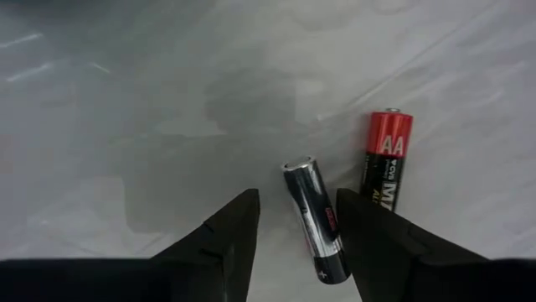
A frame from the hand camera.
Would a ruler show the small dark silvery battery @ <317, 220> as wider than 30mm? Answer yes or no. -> no
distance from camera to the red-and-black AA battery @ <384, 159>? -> 9.9cm
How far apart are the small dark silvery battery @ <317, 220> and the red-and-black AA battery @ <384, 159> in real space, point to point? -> 3.3cm
